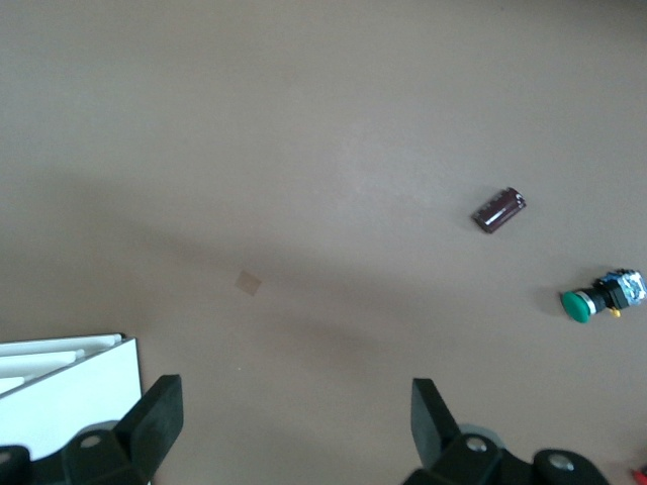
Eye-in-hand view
Measure the width of the dark little cylinder at column 506, row 204 from the image. No need to be exact.
=> 3 centimeters.
I'm curious how long the dark little cylinder at column 506, row 204 is.
(A) 6 centimeters
(B) 12 centimeters
(C) 26 centimeters
(D) 3 centimeters
=> (A)
From this vantage point, how far off is the dark little cylinder at column 506, row 204?
(A) 125 centimeters
(B) 74 centimeters
(C) 44 centimeters
(D) 26 centimeters
=> (C)
